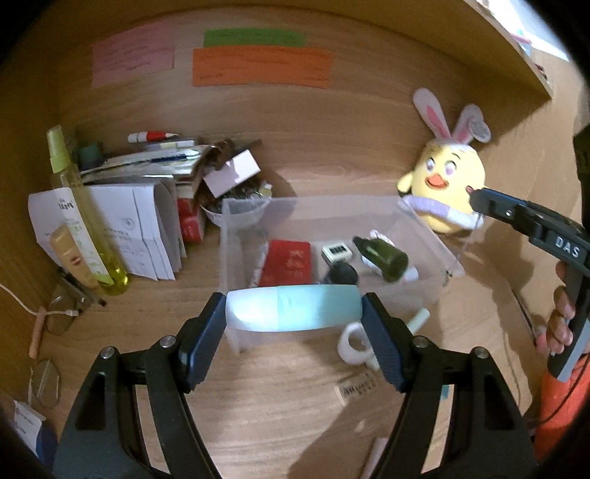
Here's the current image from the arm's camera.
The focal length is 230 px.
Find the distance between the point at (342, 88) and the point at (142, 250). [inches]
Answer:
Around 14.4 inches.
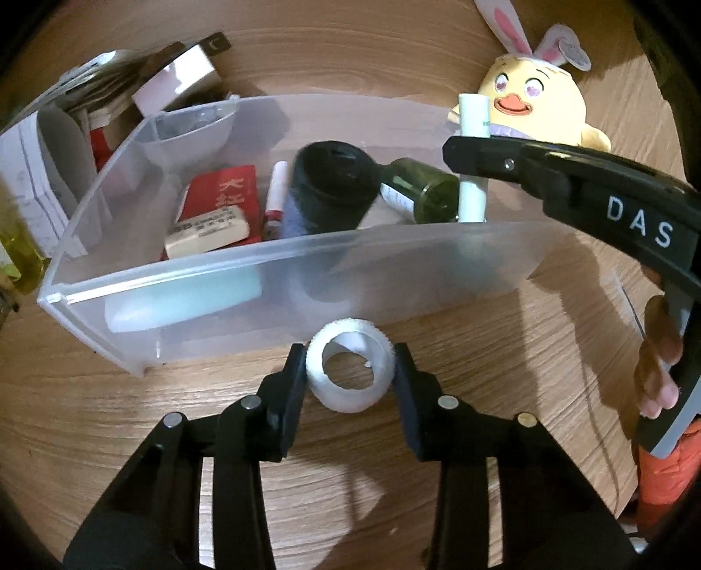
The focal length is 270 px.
Find the distance between the point at (290, 358) and the point at (321, 291). [inches]
Answer:
Around 1.3 inches.
